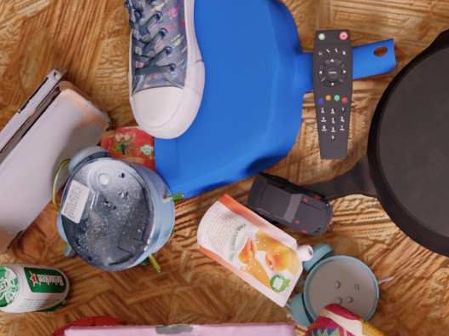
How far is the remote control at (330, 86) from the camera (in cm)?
76.3
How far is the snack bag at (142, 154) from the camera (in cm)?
86.6
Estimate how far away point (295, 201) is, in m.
0.76
